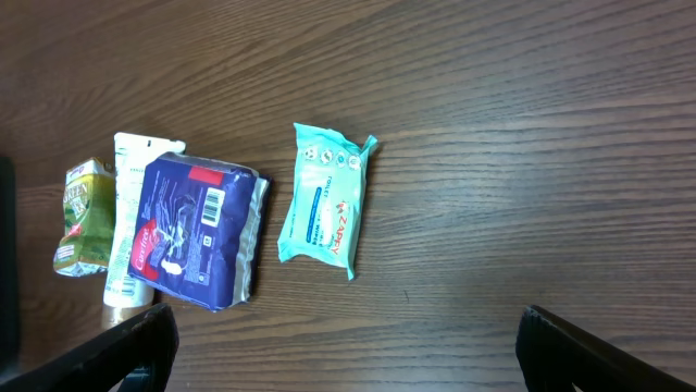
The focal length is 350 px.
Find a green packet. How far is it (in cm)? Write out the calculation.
Location: (81, 259)
Opposite edges: (79, 276), (97, 157)
Size in the image = √((97 − 79)² + (276 − 157)²) = 120 px
True size ≈ 13.6 cm
Depth = focal length × true size ÷ size in the image = 350 × 13.6 ÷ 120 = 39.7 cm
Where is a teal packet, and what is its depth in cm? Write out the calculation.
Location: (322, 221)
Opposite edges: (315, 257), (336, 132)
Size in the image = √((336 − 315)² + (257 − 132)²) = 127 px
True size ≈ 11.1 cm
Depth = focal length × true size ÷ size in the image = 350 × 11.1 ÷ 127 = 30.6 cm
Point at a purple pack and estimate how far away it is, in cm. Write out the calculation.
Location: (201, 208)
Opposite edges: (185, 300), (210, 160)
Size in the image = √((210 − 185)² + (300 − 160)²) = 142 px
True size ≈ 13.0 cm
Depth = focal length × true size ÷ size in the image = 350 × 13.0 ÷ 142 = 32.0 cm
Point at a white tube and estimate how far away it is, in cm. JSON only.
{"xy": [128, 294], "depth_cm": 37.0}
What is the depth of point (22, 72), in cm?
53.8
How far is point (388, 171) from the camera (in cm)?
31.3
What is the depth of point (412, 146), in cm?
30.7
